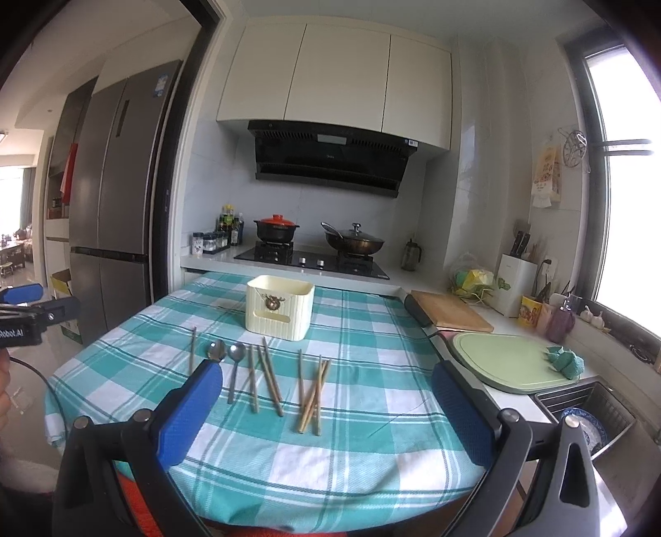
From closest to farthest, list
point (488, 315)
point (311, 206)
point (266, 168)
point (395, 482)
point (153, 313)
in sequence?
point (395, 482)
point (153, 313)
point (488, 315)
point (266, 168)
point (311, 206)

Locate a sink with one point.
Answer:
(595, 417)

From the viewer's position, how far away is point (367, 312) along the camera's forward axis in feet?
2.980

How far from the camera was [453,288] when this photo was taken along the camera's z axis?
1092mm

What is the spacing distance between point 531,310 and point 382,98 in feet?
4.026

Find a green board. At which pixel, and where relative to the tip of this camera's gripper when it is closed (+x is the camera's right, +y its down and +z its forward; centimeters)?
[512, 364], offset (44.7, 15.2, 33.6)

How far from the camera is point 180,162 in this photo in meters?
0.891

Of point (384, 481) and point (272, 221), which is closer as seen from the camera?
point (384, 481)

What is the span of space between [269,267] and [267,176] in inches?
27.90

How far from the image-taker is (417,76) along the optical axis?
98.4 centimetres

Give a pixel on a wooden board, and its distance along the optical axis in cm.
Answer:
(450, 314), 74.9 cm

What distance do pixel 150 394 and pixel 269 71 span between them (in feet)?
4.950

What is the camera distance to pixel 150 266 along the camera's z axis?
101.7 centimetres

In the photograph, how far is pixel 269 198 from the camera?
1.567 m

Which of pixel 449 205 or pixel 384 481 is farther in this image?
pixel 449 205

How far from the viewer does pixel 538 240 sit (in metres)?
0.815

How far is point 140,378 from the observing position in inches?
14.47

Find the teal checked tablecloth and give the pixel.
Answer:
(364,455)

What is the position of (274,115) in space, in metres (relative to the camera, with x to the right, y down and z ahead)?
(-0.261, -0.871, 1.074)

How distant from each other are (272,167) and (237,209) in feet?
1.248

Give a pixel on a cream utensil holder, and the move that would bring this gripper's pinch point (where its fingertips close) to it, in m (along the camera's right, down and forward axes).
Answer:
(280, 308), offset (-0.112, 0.019, 0.486)

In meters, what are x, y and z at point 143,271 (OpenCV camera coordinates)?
(-0.913, -0.070, 1.031)
